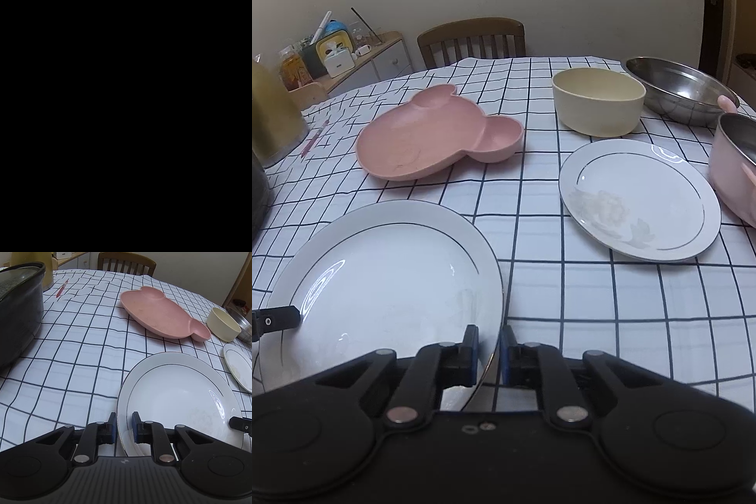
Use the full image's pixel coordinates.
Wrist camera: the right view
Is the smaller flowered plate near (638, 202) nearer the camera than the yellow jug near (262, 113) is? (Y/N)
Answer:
Y
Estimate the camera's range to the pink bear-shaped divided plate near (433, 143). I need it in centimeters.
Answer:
33.7 cm
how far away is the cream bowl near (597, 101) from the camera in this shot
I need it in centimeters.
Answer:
25.6 cm
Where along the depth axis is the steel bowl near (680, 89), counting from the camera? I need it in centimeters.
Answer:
35.2 cm
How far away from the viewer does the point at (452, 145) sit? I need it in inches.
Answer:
12.7 in
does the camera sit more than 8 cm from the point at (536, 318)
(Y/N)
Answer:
Y
